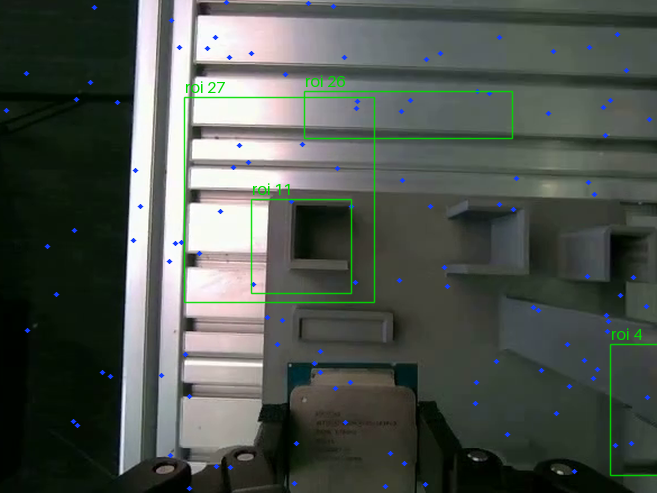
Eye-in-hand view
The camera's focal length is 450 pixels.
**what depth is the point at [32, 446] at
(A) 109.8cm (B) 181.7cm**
A

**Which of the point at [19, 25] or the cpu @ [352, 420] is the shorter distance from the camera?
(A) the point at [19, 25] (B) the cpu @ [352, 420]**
B

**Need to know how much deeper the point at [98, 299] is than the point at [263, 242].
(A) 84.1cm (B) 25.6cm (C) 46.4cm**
A

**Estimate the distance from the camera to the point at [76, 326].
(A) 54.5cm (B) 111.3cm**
B

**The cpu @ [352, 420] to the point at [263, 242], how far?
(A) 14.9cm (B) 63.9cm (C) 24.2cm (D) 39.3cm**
A

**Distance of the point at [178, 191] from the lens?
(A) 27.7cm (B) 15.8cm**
A

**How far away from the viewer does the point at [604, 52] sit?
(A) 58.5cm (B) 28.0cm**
B

